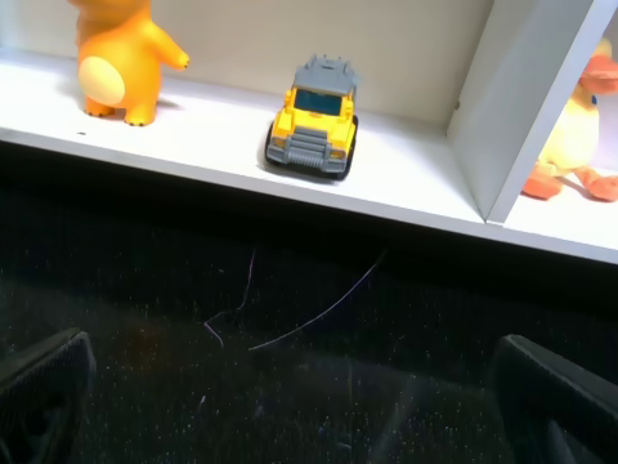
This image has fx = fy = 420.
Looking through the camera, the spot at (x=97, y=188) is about 17 in away.
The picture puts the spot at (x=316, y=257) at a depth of 15 in.
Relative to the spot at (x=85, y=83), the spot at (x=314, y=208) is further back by 6 in.
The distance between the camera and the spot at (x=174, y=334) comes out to 11 in.
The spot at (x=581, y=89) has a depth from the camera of 13 in.
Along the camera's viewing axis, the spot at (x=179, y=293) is 13 in out.
